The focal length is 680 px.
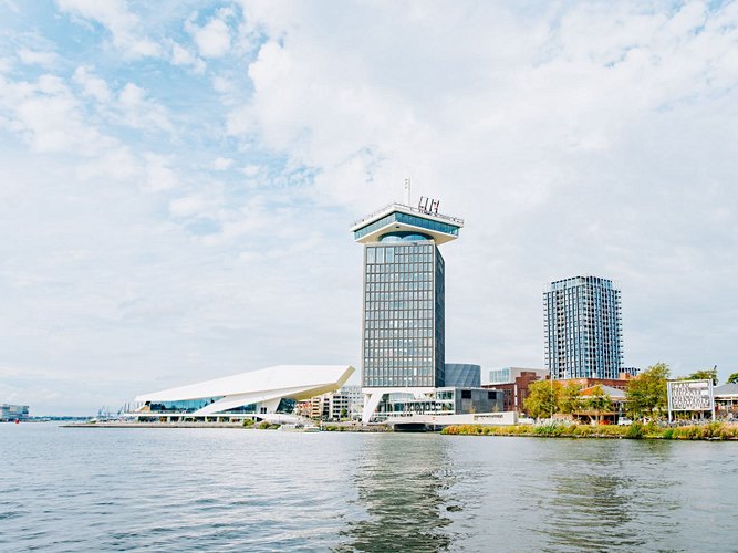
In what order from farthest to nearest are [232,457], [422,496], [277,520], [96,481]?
[232,457] → [96,481] → [422,496] → [277,520]

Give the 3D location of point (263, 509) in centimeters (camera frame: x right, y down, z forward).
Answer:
(-479, 1064, 3090)

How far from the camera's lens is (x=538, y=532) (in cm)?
2384

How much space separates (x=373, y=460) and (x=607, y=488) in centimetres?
2797

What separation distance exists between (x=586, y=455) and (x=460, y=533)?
4242 cm

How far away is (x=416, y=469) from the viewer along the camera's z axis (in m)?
49.9

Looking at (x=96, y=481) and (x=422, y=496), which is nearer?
(x=422, y=496)

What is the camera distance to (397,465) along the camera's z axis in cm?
5458

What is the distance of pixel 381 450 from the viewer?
3080 inches

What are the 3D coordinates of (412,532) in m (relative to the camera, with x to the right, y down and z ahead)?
(1.54, 9.12, 23.98)

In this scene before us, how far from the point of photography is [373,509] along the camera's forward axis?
29.6 metres

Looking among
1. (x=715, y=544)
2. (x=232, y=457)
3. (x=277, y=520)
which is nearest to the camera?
(x=715, y=544)

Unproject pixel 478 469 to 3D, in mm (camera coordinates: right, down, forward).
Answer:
(8069, 14239, 49565)

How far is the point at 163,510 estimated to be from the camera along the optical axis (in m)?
30.7

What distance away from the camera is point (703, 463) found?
48.7 m

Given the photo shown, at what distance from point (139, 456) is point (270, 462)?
17723 millimetres

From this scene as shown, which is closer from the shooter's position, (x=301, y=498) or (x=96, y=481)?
(x=301, y=498)

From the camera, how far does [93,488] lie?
40.1 metres

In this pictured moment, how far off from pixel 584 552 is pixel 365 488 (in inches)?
745

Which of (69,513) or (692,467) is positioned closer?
(69,513)

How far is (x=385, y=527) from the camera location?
25.1 metres

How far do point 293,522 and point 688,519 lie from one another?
50.7ft

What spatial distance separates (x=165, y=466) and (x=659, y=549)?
44.5 meters
